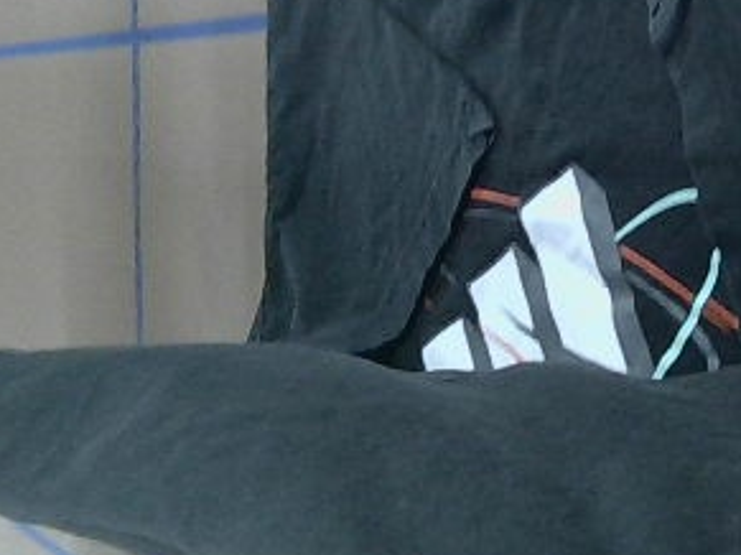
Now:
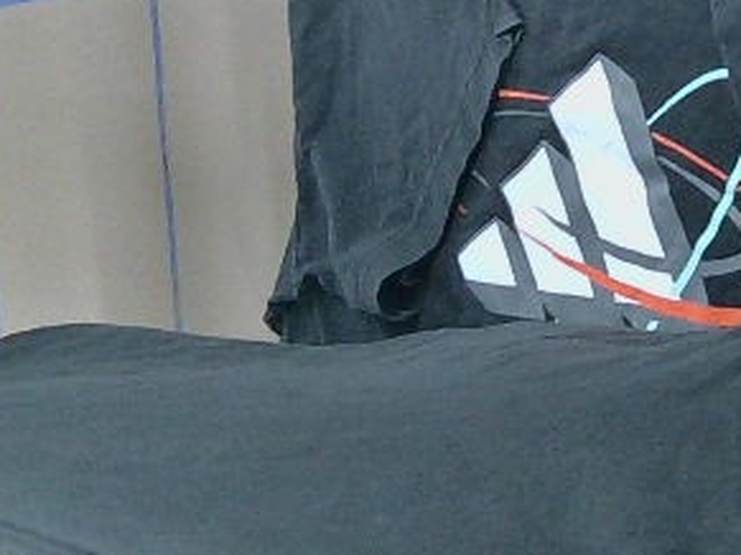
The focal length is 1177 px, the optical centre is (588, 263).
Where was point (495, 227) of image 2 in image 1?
[460, 325]
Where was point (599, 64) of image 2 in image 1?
[571, 174]
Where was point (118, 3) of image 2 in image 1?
[101, 67]
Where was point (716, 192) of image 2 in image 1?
[682, 312]
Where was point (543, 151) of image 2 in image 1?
[511, 253]
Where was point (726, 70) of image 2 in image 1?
[696, 193]
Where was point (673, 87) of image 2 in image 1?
[643, 204]
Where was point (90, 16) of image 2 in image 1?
[73, 77]
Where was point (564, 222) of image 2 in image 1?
[528, 327]
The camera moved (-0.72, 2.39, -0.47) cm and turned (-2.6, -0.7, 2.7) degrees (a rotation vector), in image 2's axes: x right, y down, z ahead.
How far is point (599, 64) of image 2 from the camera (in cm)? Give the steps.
Same point in image 1: (571, 174)
Lens distortion: small
Without the rotation = (571, 174) rotated by (2.6, 0.7, -2.7) degrees = (580, 121)
Parallax in y = 121 - 64 = 57 px
Pixels from centre = 121 - 263 = -142 px
Depth = (focal length * move down - pixels from centre * move ahead) / parallax = (1177 * 2.39 - (-142) * (-0.47)) / 57 = (2813.03 - 66.74) / 57 = 2746.29 / 57 = 48.2 cm
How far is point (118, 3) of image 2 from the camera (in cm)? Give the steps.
Same point in image 1: (101, 67)
Lens distortion: small
Without the rotation = (101, 67) rotated by (2.6, 0.7, -2.7) degrees = (104, 36)
Parallax in y = 36 - 3 = 33 px
Pixels from centre = 36 - 263 = -227 px
Depth = (focal length * move down - pixels from centre * move ahead) / parallax = (1177 * 2.39 - (-227) * (-0.47)) / 33 = (2813.03 - 106.69) / 33 = 2706.34 / 33 = 82.0 cm
